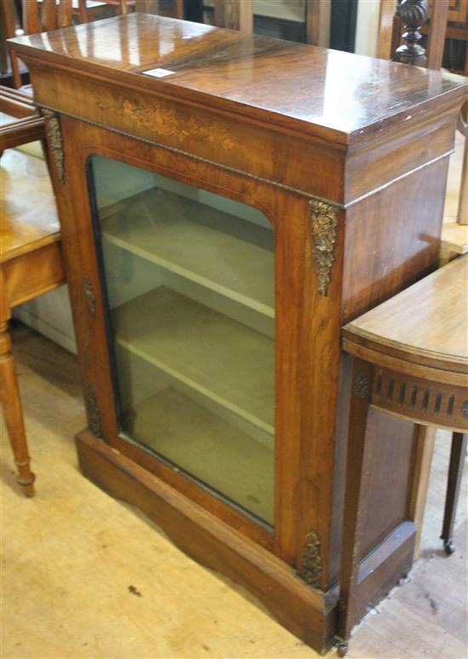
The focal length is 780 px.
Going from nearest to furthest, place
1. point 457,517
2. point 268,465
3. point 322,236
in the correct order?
point 322,236 → point 268,465 → point 457,517

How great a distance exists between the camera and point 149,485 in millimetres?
1738

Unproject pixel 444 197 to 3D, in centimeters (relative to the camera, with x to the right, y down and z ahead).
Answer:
(35, -22, 128)

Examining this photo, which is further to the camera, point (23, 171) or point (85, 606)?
point (23, 171)

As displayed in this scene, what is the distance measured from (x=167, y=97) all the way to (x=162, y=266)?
382mm

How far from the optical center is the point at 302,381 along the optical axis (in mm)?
1265

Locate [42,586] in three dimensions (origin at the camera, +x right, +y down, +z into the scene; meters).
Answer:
(-0.41, 0.55, 1.66)

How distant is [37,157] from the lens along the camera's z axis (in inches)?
82.6

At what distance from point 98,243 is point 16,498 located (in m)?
0.71

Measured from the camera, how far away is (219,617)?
157 centimetres

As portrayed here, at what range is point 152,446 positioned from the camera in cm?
175

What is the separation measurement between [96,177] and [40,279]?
1.10 feet

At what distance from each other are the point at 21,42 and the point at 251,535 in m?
1.04

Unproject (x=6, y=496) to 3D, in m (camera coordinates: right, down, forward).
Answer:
(-0.56, 0.41, 1.90)

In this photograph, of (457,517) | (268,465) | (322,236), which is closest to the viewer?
(322,236)

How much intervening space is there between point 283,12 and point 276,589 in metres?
1.47

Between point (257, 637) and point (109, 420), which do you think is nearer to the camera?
point (257, 637)

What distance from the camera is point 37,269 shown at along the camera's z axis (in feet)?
5.63

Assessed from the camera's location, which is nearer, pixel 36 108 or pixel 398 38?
pixel 36 108

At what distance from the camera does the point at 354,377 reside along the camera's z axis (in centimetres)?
116

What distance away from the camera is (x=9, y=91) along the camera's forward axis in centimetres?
197

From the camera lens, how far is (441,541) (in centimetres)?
171

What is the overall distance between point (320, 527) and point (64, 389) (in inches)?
44.6
